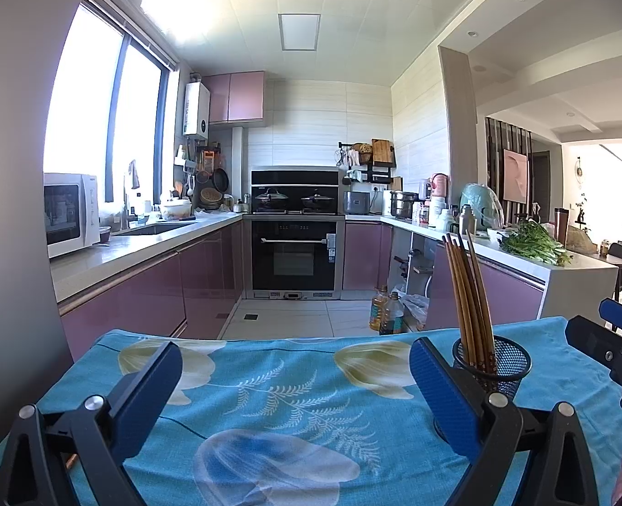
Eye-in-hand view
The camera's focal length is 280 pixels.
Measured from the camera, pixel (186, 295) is 117cm away.
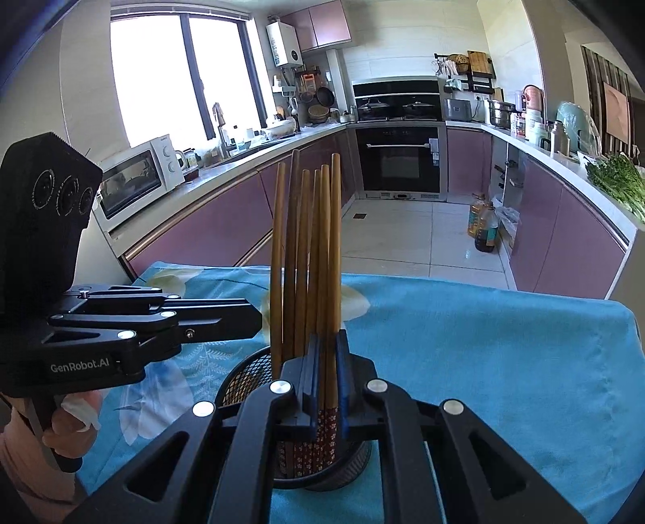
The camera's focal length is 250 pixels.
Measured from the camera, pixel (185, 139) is 128cm away.
